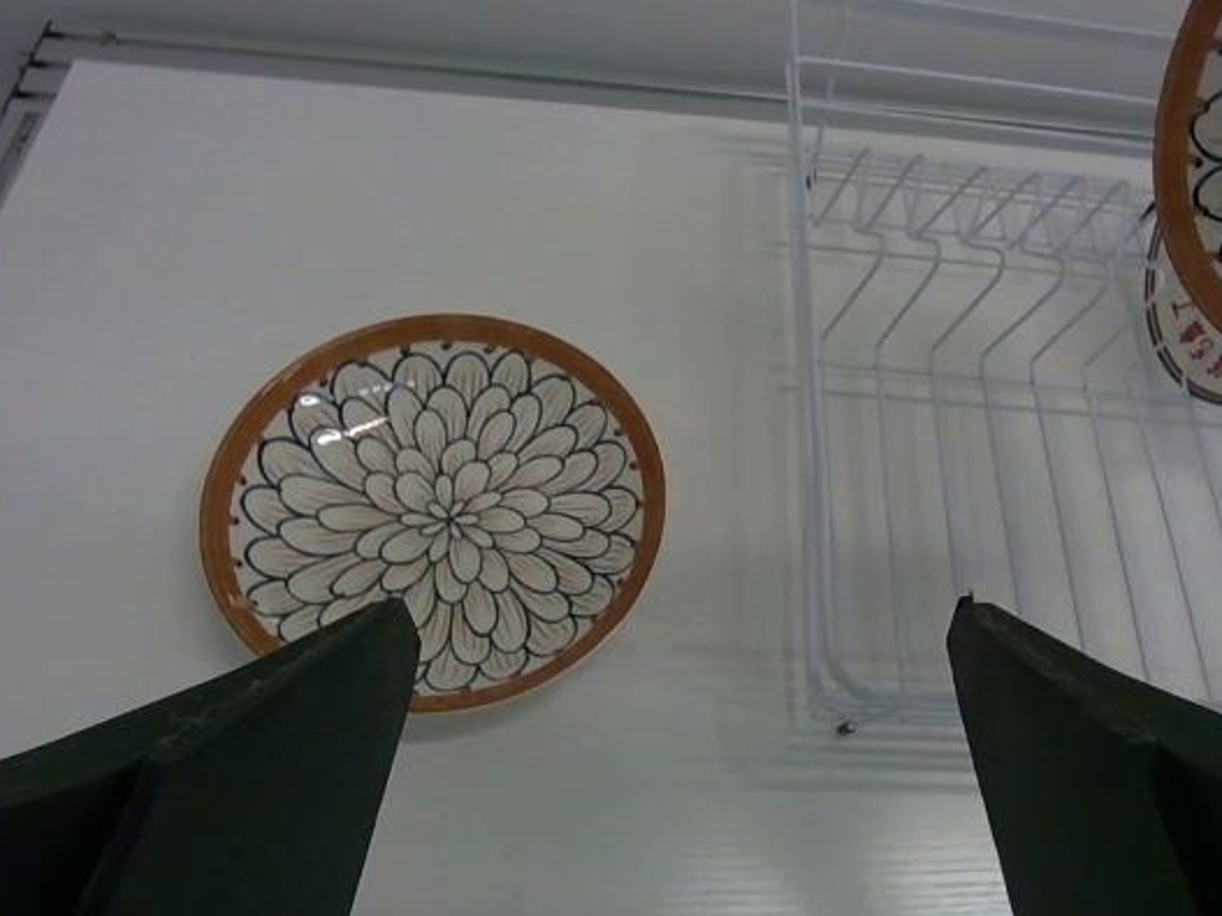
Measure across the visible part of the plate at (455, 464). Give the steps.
Real size ≈ 20.2 cm
Opposite edges: (230, 428), (643, 581)
Apparent size = √((643 - 230)² + (581 - 428)²) = 440 px
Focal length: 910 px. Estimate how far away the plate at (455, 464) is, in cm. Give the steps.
Depth = focal length · real size / apparent size = 910 · 20.2 / 440 = 41.8 cm
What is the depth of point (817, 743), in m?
0.410
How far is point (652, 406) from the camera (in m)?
0.489
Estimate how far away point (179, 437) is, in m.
0.445
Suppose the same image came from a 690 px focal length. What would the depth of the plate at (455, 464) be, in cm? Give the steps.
Depth = focal length · real size / apparent size = 690 · 20.2 / 440 = 31.7 cm
